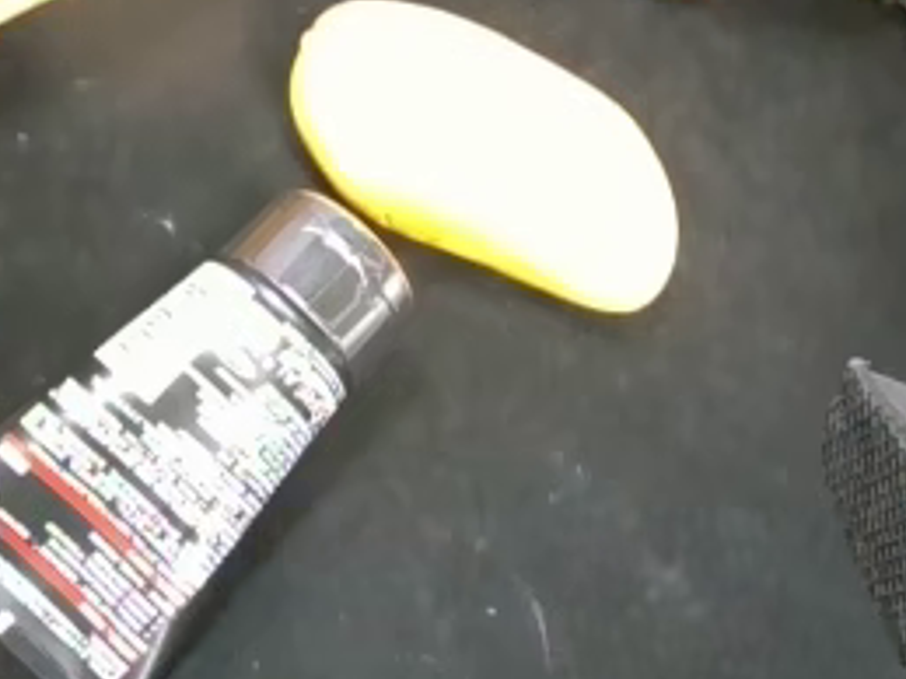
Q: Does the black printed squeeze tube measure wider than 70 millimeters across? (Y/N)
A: N
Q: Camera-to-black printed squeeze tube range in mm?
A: 263
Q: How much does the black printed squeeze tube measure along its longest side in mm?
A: 129
